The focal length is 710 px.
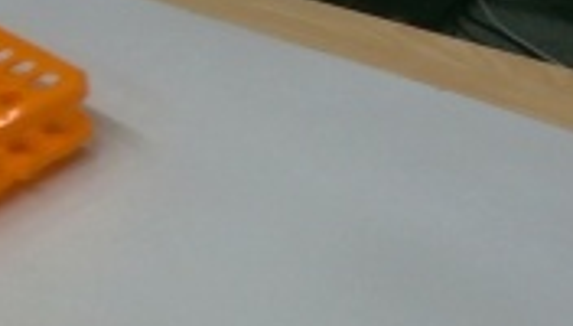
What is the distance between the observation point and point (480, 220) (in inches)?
13.20

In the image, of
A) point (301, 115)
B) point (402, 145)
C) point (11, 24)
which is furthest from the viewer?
point (11, 24)

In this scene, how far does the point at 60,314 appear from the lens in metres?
0.29

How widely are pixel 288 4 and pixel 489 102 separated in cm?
19.5

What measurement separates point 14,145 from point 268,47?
0.19m

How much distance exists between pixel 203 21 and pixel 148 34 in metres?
0.04

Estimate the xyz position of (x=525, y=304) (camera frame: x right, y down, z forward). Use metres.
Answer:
(0.096, 0.058, 0.293)

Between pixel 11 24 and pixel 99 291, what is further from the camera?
pixel 11 24

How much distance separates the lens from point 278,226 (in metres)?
0.33

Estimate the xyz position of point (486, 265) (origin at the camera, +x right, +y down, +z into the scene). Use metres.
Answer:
(0.085, 0.045, 0.312)

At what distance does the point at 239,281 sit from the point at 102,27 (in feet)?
0.92

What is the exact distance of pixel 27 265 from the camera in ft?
1.04

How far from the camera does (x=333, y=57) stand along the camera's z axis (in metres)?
0.47

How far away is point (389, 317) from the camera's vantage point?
28.8 cm

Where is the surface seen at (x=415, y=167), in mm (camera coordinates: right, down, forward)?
(64, 4, 369)

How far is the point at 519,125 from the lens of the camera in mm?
396

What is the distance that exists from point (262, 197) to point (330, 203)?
34 mm

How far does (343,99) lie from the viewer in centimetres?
42.4

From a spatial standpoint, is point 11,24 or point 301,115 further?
point 11,24

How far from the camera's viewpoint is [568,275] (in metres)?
0.31

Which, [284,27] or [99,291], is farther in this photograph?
[284,27]

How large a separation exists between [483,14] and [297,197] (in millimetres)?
1696

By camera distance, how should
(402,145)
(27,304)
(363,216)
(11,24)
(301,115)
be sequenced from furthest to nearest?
(11,24) → (301,115) → (402,145) → (363,216) → (27,304)
